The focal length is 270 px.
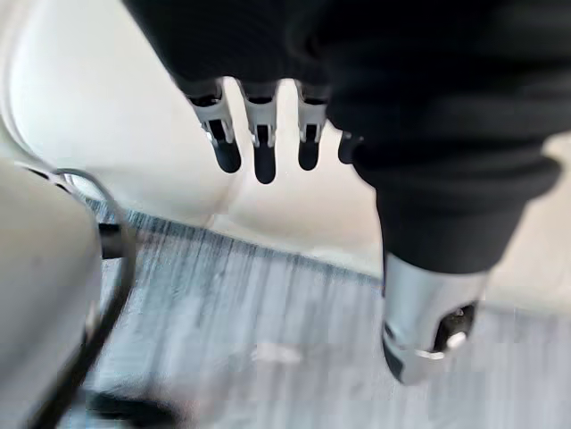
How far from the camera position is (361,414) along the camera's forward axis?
2.225 ft

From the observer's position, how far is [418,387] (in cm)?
78.4

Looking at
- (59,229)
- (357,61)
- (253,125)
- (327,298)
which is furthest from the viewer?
(327,298)

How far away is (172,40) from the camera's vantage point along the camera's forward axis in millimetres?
64

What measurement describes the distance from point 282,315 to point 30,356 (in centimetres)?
55.6

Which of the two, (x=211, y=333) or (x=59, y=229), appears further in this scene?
(x=211, y=333)

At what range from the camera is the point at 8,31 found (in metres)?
0.156

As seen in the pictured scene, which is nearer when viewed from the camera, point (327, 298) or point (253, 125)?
point (253, 125)

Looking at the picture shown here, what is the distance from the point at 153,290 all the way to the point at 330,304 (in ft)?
1.312

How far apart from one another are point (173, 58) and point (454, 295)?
91 millimetres

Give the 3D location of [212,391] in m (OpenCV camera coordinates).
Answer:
(-0.155, 0.328, 0.521)

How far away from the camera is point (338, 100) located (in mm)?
60

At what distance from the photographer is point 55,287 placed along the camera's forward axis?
9.1 centimetres

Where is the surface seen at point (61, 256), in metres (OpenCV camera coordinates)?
(-0.080, 0.012, 0.093)

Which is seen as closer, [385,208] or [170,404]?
[385,208]

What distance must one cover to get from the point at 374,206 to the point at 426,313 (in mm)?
231

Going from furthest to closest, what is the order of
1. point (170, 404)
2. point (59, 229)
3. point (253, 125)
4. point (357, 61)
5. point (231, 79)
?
point (170, 404)
point (231, 79)
point (253, 125)
point (59, 229)
point (357, 61)

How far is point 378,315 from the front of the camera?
0.735 m

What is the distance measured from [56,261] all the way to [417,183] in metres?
0.114

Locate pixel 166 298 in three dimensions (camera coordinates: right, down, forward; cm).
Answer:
(-23.7, 14.3, 50.5)

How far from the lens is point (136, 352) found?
1.553 feet

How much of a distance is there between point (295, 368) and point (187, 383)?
0.231m

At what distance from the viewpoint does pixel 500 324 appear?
85.2cm
